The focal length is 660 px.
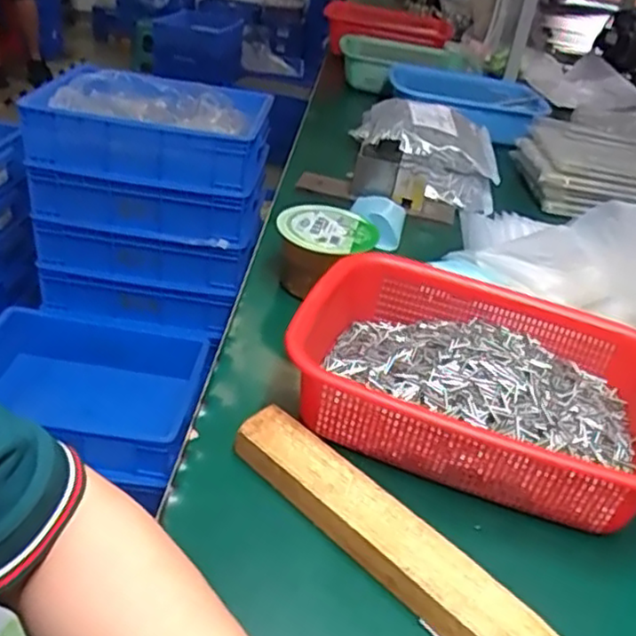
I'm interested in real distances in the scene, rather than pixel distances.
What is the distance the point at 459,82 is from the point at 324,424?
100.3cm

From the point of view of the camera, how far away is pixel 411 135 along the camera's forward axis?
92.4 cm

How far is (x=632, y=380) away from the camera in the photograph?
1.845ft

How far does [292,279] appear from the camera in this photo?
0.649m

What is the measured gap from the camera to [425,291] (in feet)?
1.988

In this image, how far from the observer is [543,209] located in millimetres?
974

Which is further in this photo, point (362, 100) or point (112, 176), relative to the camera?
point (362, 100)

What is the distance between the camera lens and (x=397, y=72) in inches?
49.08

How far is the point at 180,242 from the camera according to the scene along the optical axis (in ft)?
4.027

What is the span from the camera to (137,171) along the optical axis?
1150mm

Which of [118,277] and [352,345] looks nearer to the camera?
[352,345]

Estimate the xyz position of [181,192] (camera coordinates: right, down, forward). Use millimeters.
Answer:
(-240, -221, 1169)

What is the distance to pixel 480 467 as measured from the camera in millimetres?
452

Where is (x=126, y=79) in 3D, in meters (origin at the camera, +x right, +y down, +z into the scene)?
(-0.369, -0.460, 1.281)

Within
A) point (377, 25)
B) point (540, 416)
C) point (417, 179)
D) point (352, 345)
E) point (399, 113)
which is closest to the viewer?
point (540, 416)

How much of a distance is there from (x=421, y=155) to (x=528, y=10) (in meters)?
1.090

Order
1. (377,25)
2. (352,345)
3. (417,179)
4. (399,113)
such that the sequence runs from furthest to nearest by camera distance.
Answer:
(377,25) → (399,113) → (417,179) → (352,345)

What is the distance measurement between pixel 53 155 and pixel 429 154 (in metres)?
0.646

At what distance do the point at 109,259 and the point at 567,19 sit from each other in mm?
1445

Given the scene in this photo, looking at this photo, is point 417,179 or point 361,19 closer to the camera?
point 417,179

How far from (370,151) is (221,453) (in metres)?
0.514

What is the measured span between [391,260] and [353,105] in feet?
2.820

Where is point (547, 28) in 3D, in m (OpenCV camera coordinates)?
(0.659, -0.830, 1.906)
